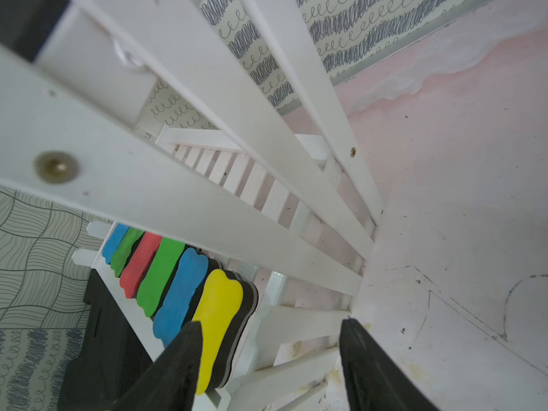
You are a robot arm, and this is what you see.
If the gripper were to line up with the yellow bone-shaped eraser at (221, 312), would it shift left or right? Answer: left
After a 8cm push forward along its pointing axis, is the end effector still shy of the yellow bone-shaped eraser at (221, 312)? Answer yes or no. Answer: no
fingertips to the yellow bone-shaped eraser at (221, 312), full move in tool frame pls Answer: 3.4cm to the left; 4.8cm down; 4.8cm forward
